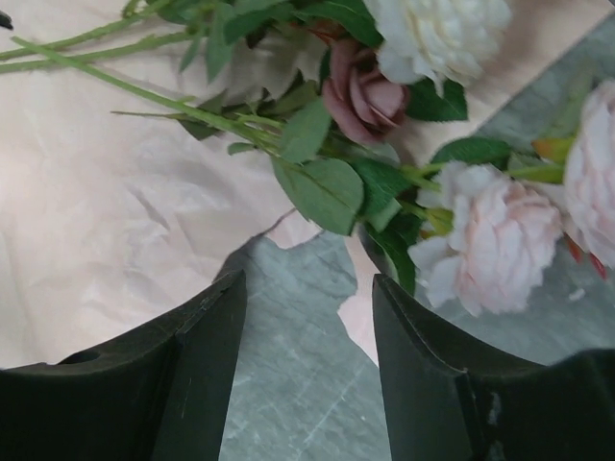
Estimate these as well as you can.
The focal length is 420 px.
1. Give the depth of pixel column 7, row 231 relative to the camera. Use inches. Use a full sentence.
Relative to the camera, pixel column 7, row 231 sits at a depth of 15 in.
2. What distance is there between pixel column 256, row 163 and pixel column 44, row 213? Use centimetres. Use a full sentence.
Measured in 3D, the distance from pixel column 256, row 163 to pixel column 44, row 213 is 21 cm.
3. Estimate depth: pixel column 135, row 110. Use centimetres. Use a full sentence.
The z-distance from the camera to pixel column 135, row 110 is 30 cm.
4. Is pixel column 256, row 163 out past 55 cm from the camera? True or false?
false
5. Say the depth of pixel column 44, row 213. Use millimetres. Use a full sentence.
The estimated depth of pixel column 44, row 213 from the camera is 360 mm.
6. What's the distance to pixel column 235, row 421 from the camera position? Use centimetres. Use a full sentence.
Looking through the camera, pixel column 235, row 421 is about 33 cm away.
